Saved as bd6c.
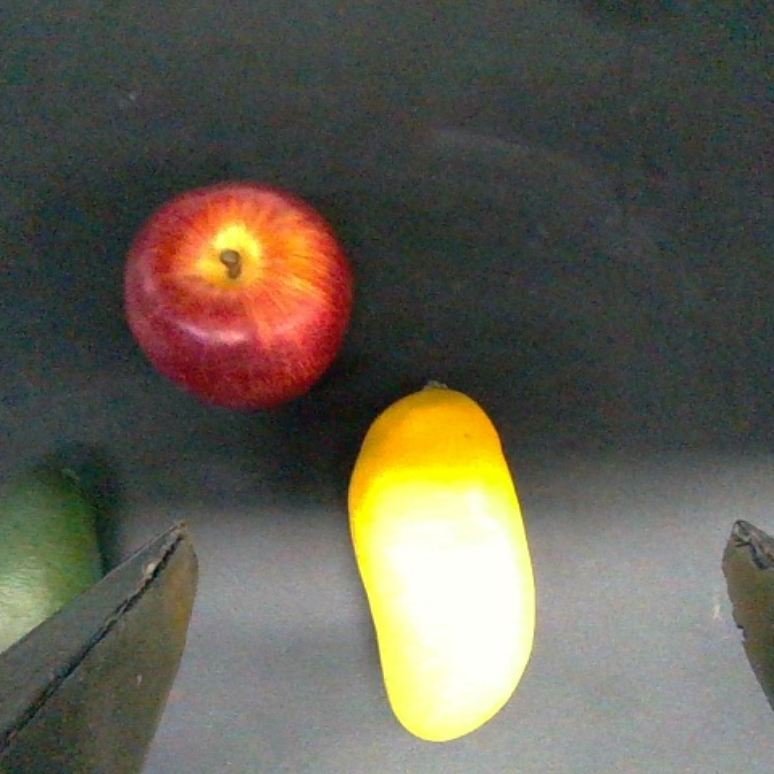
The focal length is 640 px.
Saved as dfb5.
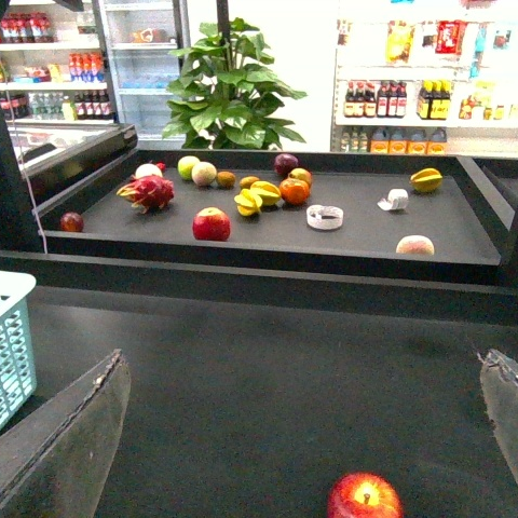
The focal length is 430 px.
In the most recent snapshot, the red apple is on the right.
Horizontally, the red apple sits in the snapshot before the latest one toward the left.
